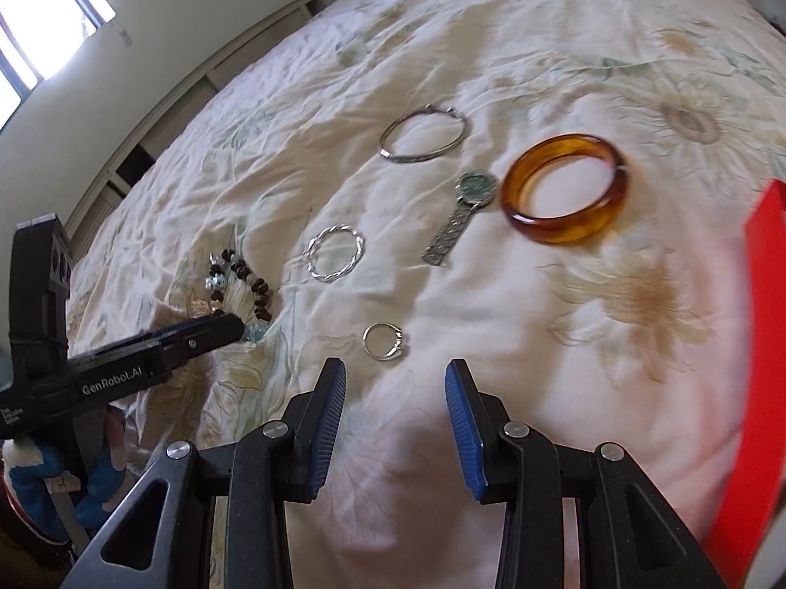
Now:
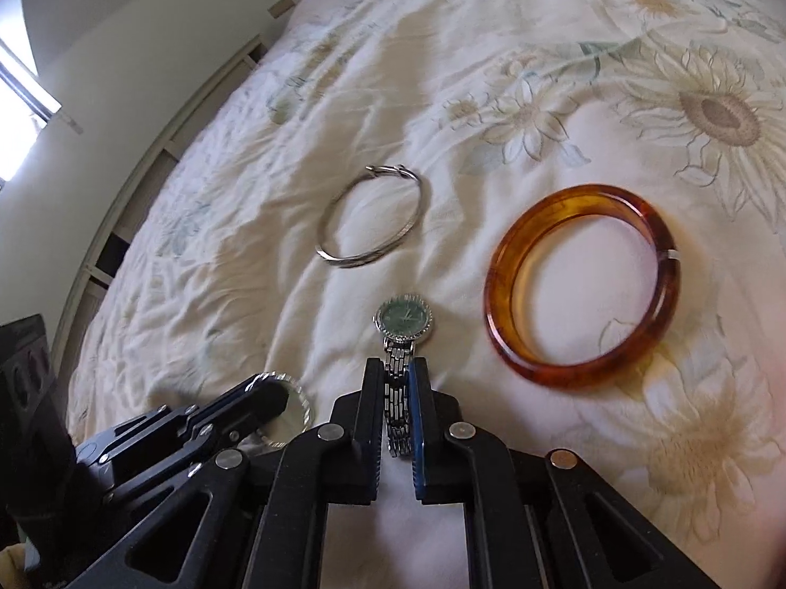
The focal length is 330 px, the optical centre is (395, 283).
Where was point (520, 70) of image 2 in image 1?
[551, 65]
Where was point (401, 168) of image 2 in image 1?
[451, 111]
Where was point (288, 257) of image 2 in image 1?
[351, 152]
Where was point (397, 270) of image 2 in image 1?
[440, 167]
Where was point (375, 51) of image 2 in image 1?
[443, 27]
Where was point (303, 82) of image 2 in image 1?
[370, 38]
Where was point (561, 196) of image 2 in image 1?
[559, 138]
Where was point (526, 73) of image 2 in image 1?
[555, 67]
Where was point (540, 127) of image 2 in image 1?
[556, 102]
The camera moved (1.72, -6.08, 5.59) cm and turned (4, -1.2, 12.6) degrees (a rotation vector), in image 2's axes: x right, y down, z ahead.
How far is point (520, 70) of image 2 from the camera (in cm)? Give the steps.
Same point in image 1: (551, 65)
Lens distortion: too large to triangulate
Depth ≈ 16.4 cm
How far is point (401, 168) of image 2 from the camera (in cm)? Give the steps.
Same point in image 1: (451, 111)
Lens distortion: too large to triangulate
Depth ≈ 18.3 cm
